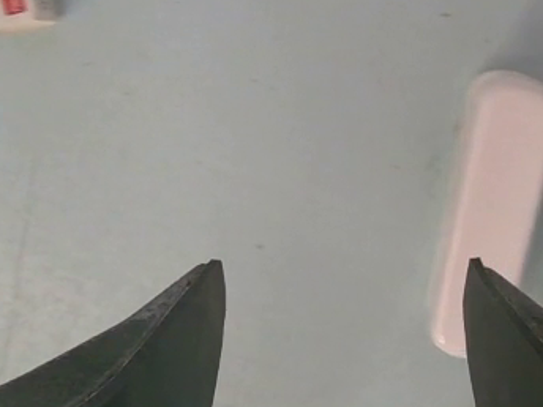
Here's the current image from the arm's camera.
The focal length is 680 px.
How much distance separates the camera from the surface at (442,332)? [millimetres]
About 253 mm
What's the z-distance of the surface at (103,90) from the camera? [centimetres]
About 28.9 cm
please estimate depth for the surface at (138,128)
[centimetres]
About 29.0 cm
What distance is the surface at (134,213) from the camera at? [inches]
About 11.8 in
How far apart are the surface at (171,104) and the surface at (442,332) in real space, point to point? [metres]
About 0.141 m
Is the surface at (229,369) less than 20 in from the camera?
Yes
